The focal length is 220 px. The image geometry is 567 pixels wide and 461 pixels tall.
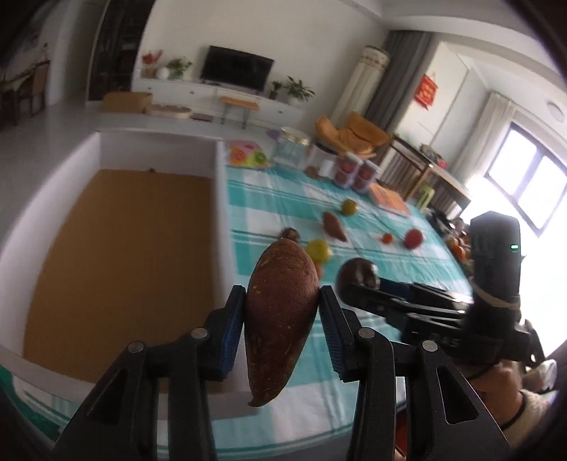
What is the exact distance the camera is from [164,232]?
1.063 feet

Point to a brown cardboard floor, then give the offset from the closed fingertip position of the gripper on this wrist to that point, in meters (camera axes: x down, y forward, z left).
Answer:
(117, 255), offset (-0.004, 0.125, 0.240)

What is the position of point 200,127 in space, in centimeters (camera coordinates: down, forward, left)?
(-113.3, 200.4, 85.2)

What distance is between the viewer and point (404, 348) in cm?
7.0

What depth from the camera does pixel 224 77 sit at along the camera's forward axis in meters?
2.175

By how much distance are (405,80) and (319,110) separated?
1.305m

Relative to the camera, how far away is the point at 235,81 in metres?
2.241

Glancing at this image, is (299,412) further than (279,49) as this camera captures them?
No

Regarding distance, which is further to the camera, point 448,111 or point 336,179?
point 448,111

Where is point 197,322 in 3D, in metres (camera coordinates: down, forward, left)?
(0.110, 0.245, 0.104)

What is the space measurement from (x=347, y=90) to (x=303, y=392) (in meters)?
3.137

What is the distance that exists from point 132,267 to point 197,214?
160 millimetres

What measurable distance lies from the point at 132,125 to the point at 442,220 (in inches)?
105.71

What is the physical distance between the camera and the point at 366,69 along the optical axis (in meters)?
2.072

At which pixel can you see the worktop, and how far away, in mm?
[276, 209], 491 mm

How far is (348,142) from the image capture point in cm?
211.7

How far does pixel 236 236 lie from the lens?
38.8cm

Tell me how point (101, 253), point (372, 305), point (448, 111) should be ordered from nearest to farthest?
point (372, 305) → point (101, 253) → point (448, 111)

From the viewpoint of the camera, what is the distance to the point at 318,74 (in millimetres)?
2335
